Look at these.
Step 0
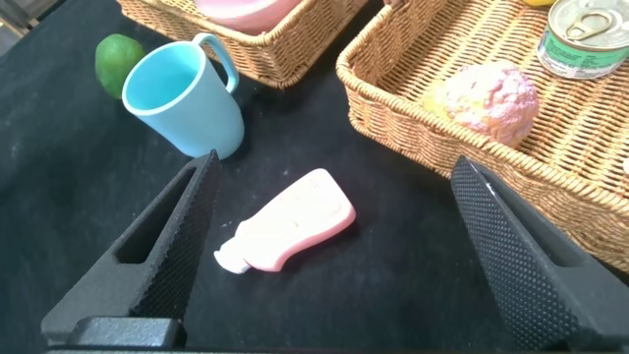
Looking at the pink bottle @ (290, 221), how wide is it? 4.7 centimeters wide.
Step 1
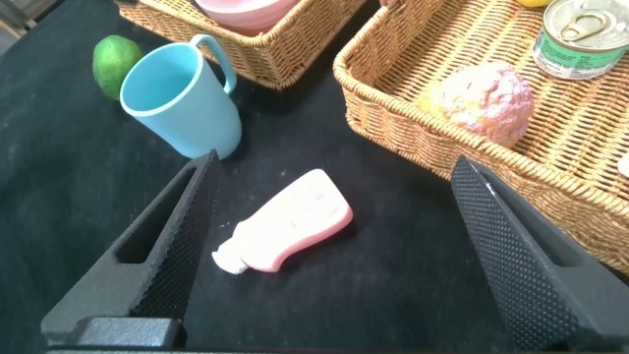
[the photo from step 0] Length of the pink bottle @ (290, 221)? 11.2 centimeters, roughly.
